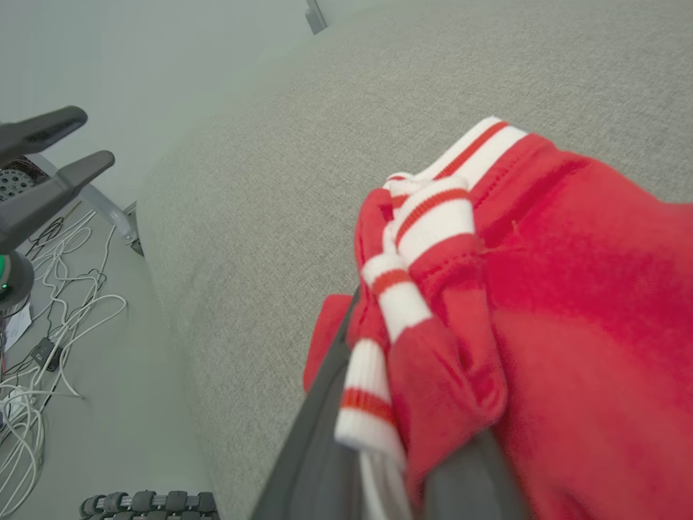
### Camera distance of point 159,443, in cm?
About 56.1cm from the camera.

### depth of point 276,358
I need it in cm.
20.1cm or so.

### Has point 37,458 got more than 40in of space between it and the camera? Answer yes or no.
No

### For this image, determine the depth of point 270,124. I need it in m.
Maybe 0.389m.

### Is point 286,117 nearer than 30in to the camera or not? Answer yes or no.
Yes

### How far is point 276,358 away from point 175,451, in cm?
roughly 46.4cm

